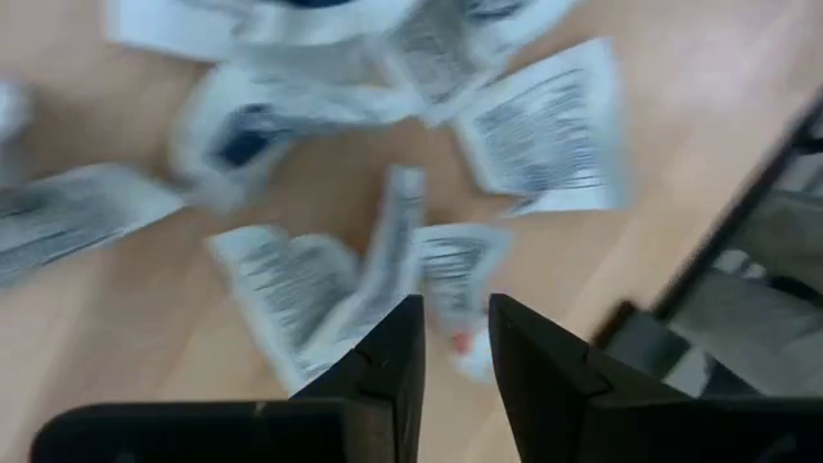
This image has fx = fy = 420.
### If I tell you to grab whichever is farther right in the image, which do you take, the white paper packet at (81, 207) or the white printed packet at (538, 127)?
the white printed packet

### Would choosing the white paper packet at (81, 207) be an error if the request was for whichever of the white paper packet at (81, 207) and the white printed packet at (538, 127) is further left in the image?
no

